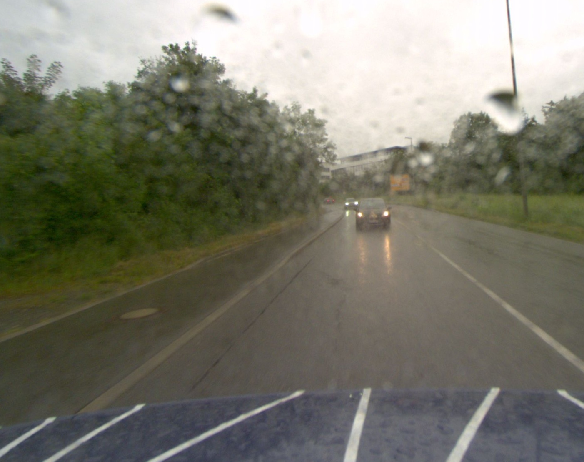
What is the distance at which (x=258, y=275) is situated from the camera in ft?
28.2

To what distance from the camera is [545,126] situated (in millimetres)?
36960

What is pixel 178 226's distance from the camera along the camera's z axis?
13032 millimetres

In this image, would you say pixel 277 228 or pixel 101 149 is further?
pixel 277 228

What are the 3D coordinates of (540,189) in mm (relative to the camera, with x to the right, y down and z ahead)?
(24519, -3898, 33132)

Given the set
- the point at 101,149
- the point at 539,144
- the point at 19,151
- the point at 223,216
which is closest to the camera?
the point at 19,151

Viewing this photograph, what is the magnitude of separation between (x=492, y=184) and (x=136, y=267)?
52030 mm

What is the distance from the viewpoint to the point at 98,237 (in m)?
9.80

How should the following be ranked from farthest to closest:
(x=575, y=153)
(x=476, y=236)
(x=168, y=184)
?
(x=575, y=153), (x=476, y=236), (x=168, y=184)

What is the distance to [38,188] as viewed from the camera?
30.2 ft

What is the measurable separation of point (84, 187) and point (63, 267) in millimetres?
2038

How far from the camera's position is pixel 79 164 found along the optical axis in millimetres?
10765

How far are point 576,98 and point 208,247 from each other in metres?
34.5

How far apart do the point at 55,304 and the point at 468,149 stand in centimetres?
6210

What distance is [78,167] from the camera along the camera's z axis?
10552mm

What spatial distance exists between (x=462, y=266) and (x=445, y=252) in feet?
6.96

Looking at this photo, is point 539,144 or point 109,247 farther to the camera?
point 539,144

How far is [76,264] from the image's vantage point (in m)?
9.29

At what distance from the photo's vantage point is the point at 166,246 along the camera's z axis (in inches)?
451

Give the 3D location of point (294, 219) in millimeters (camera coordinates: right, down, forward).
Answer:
(366, -800, 26116)

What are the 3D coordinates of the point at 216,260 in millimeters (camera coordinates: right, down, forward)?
(-1985, 785, 11475)

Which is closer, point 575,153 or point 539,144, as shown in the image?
point 575,153

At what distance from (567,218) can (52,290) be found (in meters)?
14.7
